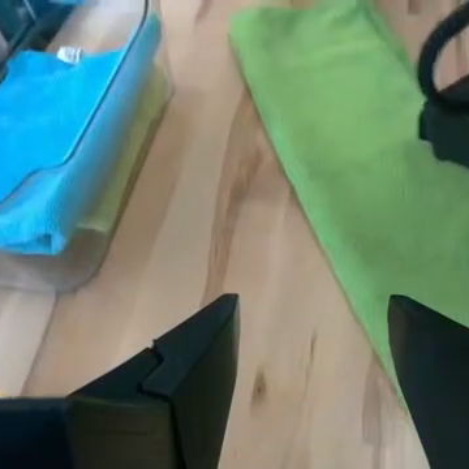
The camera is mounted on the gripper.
Input: How far is the blue towel at pixel (21, 150) beyond where the jaws currently end, along the gripper axis?
Output: 217 mm.
Input: If we only count the gripper's forward direction, how far is the green towel at pixel (404, 213) from the fingertips?
Output: 197 mm.
Input: From the wrist camera, does the green towel at pixel (404, 213) show up left or right of the gripper?
Output: Right.
Input: Up or down relative to the camera picture to get the arm pointing at the blue towel at pixel (21, 150)?
Output: Up.
Input: Does the blue towel at pixel (21, 150) appear on the right-hand side relative to the gripper?
Output: No.
